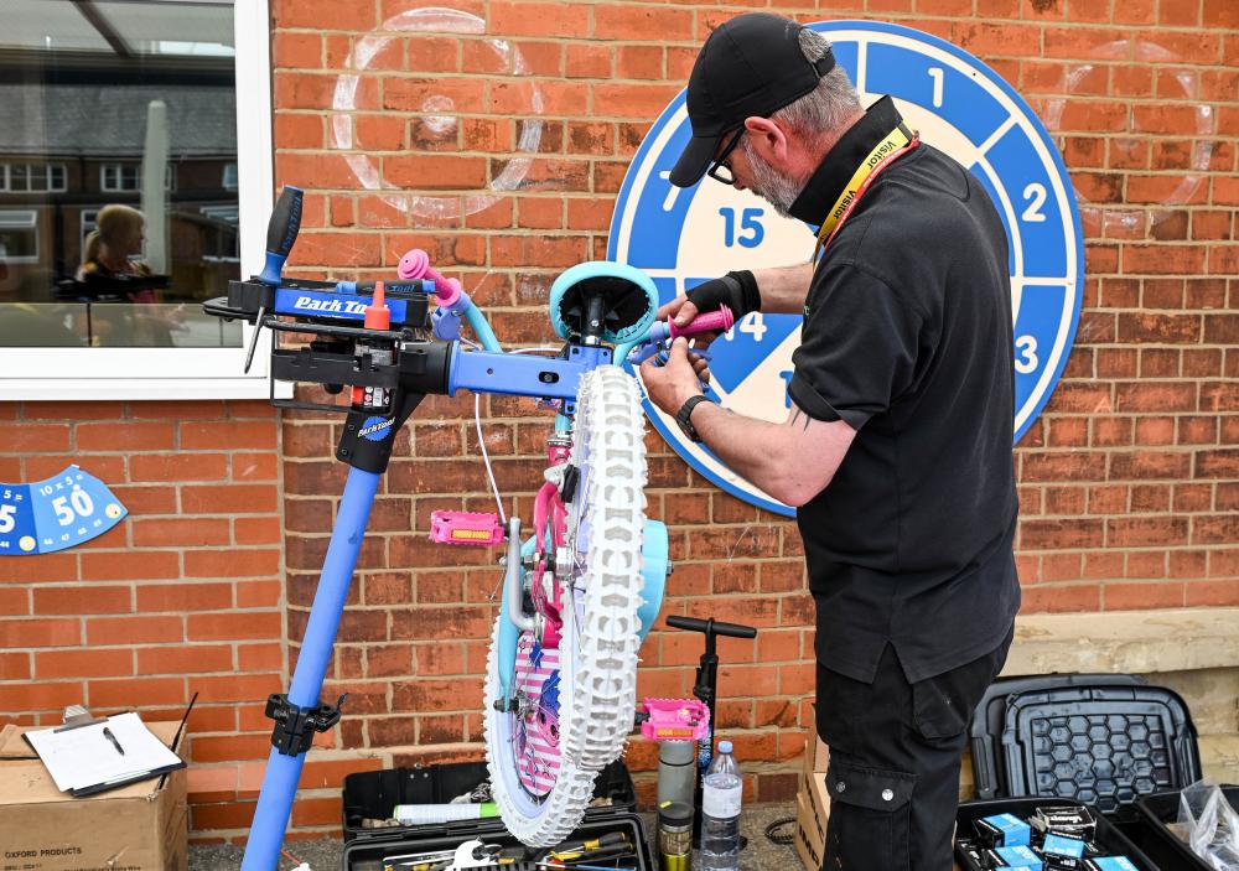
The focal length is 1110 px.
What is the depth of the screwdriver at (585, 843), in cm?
308.4
